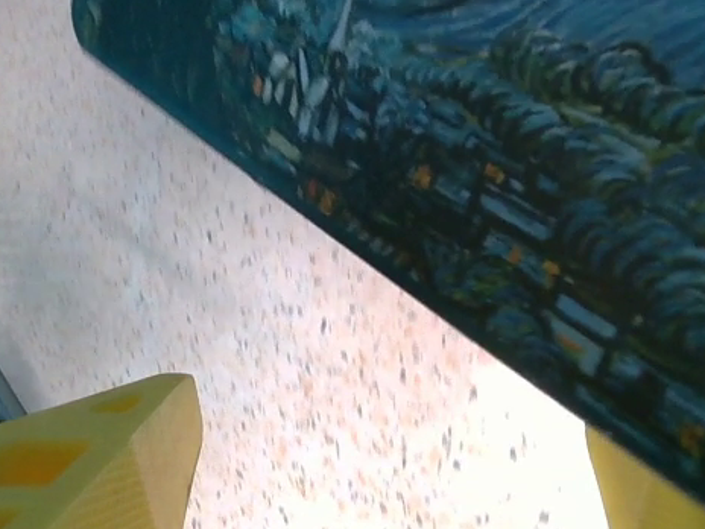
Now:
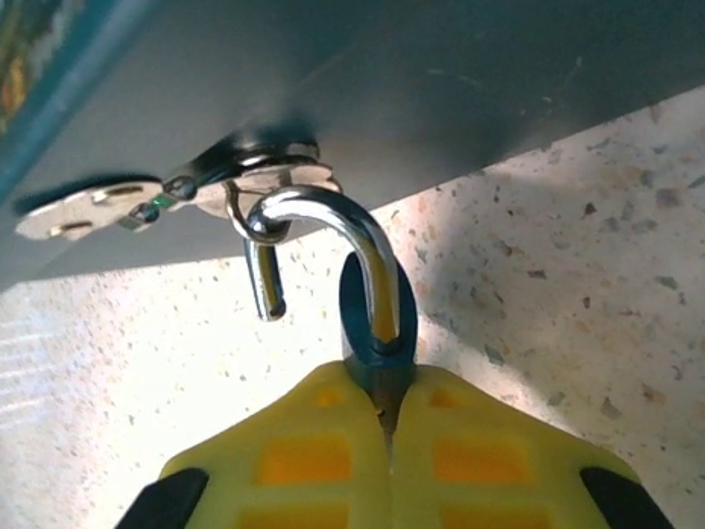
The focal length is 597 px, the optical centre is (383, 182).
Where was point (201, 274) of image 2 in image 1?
hidden
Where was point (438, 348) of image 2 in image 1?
hidden
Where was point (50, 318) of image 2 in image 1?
[102, 158]
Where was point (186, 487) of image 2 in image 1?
on the gripper
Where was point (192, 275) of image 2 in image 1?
hidden
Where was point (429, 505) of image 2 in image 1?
on the gripper
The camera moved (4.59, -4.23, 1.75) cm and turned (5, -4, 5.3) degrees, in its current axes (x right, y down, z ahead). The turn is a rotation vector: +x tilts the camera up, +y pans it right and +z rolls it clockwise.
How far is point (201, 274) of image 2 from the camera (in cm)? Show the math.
Match in image 1: hidden, so can't triangulate
Estimated depth: about 18.2 cm
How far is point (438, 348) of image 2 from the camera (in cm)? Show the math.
Match in image 1: hidden, so can't triangulate
Estimated depth: about 11.3 cm
